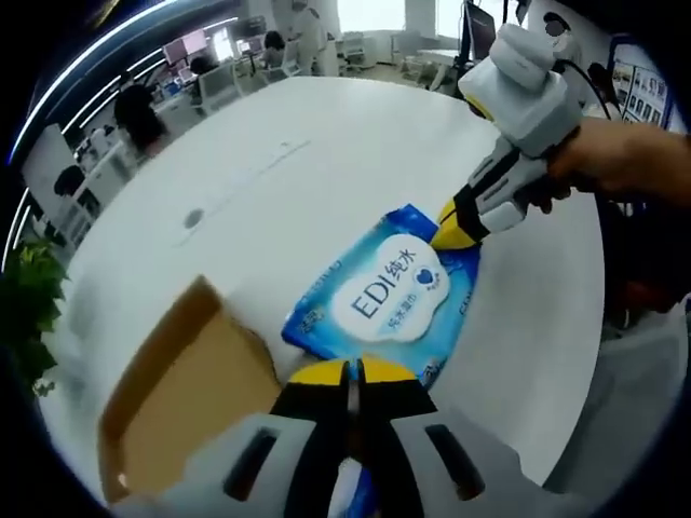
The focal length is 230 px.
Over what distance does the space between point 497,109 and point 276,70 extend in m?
3.088

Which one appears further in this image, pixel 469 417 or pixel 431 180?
pixel 431 180

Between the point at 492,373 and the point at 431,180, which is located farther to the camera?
the point at 431,180

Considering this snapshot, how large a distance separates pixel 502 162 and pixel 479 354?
0.562ft

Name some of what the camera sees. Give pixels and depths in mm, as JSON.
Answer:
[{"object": "wipes pack", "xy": [383, 297], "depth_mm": 172}]

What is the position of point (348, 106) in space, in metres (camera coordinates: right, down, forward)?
(-0.014, -0.364, 0.466)

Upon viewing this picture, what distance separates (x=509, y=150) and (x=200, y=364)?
13.46 inches

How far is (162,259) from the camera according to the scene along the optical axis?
0.262m

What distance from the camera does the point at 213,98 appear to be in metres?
1.569

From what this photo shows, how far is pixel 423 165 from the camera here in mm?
316

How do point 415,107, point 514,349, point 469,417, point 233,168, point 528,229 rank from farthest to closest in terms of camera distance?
point 415,107 → point 233,168 → point 528,229 → point 514,349 → point 469,417

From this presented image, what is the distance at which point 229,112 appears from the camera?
23.10 inches

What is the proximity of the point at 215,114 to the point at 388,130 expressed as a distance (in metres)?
0.690

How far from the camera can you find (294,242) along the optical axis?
0.255 meters

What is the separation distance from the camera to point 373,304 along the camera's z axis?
16.9cm

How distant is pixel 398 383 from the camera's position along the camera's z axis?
0.076m

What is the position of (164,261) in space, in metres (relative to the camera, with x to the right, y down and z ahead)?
(-0.288, 0.007, 0.259)

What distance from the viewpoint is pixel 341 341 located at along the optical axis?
157mm
